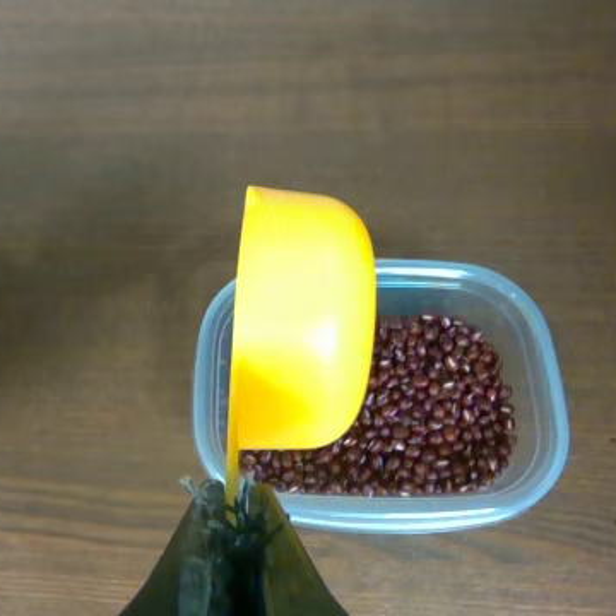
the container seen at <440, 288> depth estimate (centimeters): 26.9
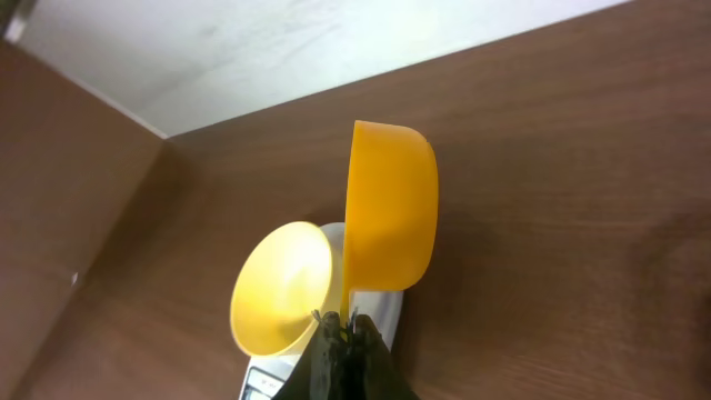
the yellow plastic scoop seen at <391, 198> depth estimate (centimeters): 11.0
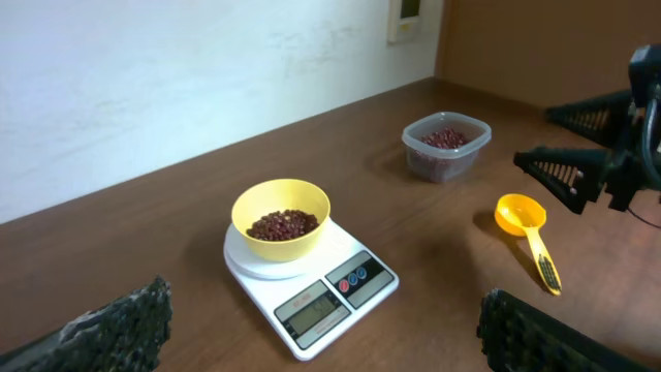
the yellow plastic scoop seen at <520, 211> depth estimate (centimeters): 49.6
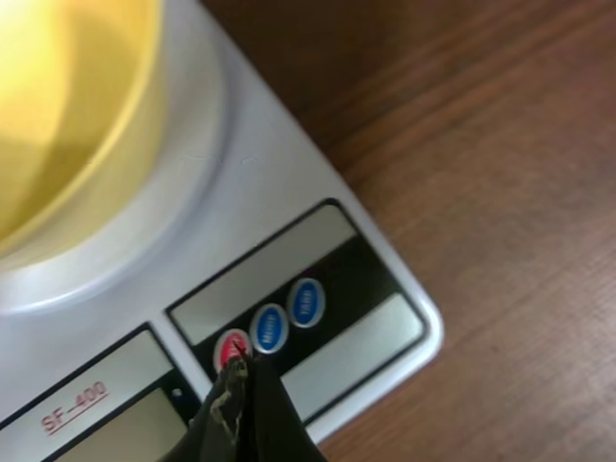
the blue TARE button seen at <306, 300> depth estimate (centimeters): 13.6
